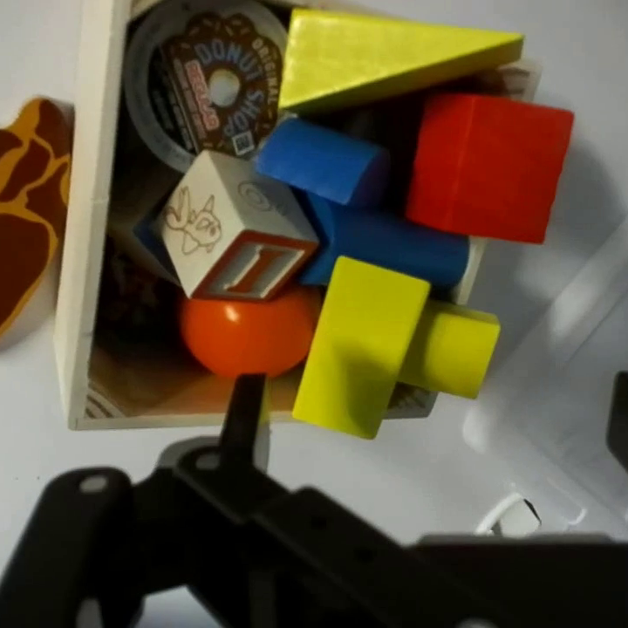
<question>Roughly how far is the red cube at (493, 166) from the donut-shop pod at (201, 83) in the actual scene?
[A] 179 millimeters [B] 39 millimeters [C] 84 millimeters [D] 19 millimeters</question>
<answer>[C] 84 millimeters</answer>
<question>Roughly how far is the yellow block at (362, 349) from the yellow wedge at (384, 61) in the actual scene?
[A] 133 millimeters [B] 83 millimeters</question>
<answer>[B] 83 millimeters</answer>
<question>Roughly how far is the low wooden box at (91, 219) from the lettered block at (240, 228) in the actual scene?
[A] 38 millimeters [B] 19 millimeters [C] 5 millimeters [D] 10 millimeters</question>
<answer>[A] 38 millimeters</answer>
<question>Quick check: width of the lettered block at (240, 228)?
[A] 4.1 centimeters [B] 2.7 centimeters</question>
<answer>[A] 4.1 centimeters</answer>
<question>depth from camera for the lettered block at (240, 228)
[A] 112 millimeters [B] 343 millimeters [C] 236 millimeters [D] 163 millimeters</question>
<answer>[D] 163 millimeters</answer>
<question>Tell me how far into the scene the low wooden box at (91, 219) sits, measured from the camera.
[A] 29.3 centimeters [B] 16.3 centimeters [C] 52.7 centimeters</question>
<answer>[B] 16.3 centimeters</answer>
